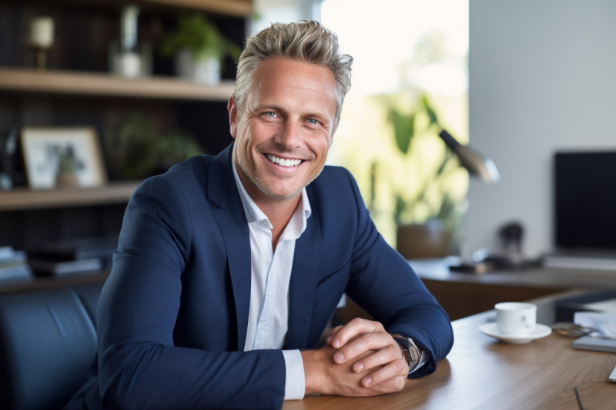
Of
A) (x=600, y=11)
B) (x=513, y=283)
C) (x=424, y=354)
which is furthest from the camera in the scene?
(x=600, y=11)

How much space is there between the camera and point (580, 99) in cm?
363

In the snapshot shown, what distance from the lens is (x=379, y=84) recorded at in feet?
14.8

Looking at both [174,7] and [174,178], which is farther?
[174,7]

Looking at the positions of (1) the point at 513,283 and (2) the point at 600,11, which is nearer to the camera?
(1) the point at 513,283

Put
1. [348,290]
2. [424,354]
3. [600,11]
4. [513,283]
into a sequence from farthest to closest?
[600,11] > [513,283] > [348,290] > [424,354]

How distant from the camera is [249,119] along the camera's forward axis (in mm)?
1531

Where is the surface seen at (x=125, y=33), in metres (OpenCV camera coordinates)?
(-0.88, -0.83, 3.45)

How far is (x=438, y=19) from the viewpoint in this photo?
4.20 metres

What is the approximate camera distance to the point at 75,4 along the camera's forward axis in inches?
133

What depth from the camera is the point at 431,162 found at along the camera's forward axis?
14.3 ft

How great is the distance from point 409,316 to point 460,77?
9.48 ft

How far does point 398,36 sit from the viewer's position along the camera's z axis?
441 centimetres

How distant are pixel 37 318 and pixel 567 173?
2.92 meters

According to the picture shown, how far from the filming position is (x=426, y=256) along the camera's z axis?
367 cm

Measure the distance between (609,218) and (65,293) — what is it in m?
2.85

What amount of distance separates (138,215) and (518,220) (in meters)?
2.89

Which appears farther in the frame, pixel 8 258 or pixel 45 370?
pixel 8 258

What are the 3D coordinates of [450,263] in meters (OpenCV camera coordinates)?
(0.64, 0.26, 3.21)

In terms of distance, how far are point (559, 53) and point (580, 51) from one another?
109mm

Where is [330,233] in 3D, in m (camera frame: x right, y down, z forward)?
(0.05, 0.07, 1.64)

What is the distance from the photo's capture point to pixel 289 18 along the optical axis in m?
4.47

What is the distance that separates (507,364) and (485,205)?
2.68 metres
